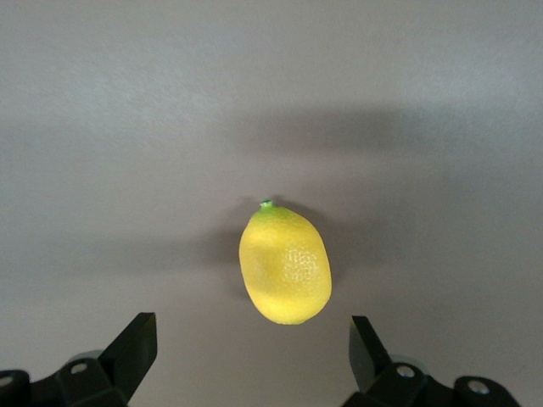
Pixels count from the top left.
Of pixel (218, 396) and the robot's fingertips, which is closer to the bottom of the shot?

pixel (218, 396)

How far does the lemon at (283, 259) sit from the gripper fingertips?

6.0 cm

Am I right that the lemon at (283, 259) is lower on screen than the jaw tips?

no

